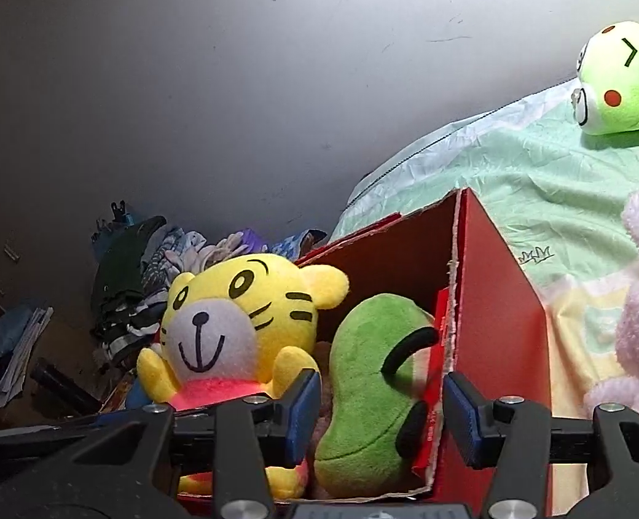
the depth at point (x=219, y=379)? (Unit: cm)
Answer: Looks like 26.7 cm.
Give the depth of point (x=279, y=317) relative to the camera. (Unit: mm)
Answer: Estimated at 273 mm.
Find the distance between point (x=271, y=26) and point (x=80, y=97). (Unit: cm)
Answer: Looks like 50.7 cm.
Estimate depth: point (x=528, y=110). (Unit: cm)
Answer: Looks like 51.5 cm.
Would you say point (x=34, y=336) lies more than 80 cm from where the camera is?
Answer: yes
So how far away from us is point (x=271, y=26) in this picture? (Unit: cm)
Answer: 63.7 cm.
